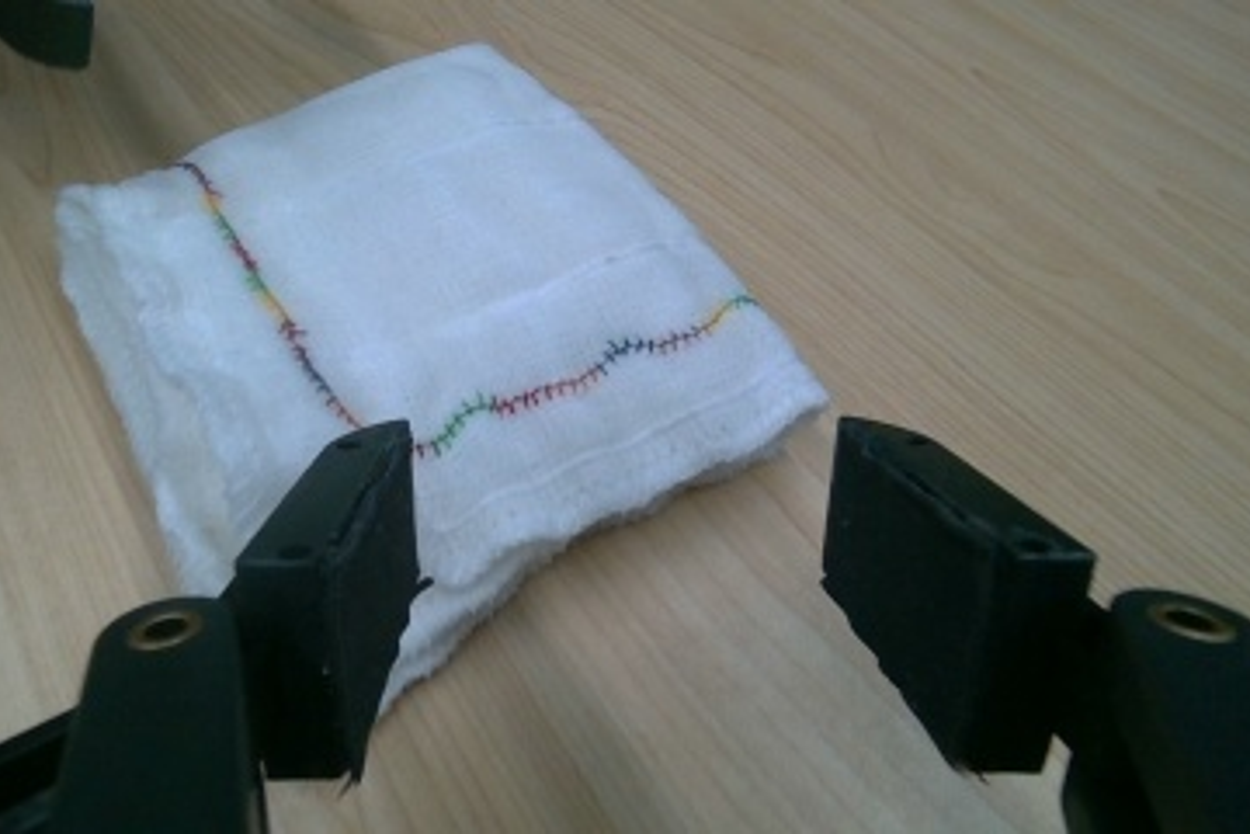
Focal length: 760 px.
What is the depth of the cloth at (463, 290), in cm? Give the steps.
True span: about 13.2 cm
Edge pixels: (157, 496), (639, 173)
Span in pixels = sqrt((639 - 157)^2 + (496 - 173)^2) = 580 px
Distance from the camera = focal length * true span / span in pixels = 760 * 13.2 / 580 = 17.3 cm
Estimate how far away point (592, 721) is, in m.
0.144
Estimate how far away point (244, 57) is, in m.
0.250
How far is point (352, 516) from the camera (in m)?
0.077
